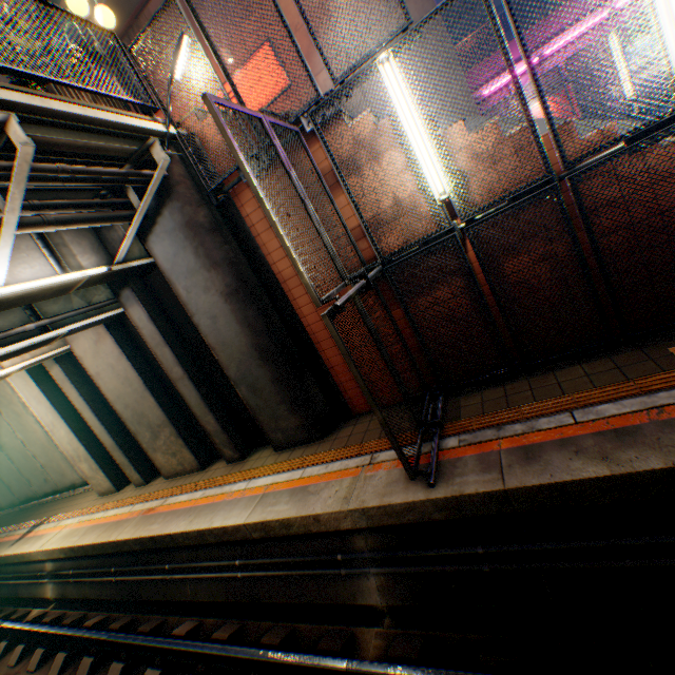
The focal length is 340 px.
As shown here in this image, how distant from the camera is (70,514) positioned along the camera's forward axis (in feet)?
34.7

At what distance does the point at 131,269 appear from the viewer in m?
6.45

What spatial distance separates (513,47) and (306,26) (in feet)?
45.0

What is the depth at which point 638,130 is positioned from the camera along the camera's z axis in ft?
12.4

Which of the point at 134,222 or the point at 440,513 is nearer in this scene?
the point at 440,513

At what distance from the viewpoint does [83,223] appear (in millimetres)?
5023

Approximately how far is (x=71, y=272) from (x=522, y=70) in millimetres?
16913

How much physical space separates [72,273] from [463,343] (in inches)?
250

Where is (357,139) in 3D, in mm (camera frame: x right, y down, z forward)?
(289, -2927, 4996)

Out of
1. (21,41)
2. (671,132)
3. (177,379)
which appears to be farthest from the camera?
(177,379)

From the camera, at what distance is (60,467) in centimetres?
1273

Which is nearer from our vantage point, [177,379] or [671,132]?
[671,132]

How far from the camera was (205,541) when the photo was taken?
6.04 meters

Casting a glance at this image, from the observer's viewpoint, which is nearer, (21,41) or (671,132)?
(671,132)

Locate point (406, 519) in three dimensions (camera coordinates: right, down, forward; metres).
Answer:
(0.86, 2.27, 4.21)

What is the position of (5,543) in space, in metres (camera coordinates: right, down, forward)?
(-11.03, 6.85, 11.22)

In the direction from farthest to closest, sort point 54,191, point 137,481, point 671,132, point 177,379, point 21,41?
point 137,481, point 177,379, point 54,191, point 21,41, point 671,132

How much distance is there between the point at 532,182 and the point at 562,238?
0.92m

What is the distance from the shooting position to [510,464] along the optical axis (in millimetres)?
3820

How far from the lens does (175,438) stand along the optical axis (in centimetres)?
827

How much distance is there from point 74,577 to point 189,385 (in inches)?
236

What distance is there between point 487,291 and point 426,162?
209 centimetres

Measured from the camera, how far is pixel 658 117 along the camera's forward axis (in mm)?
3695
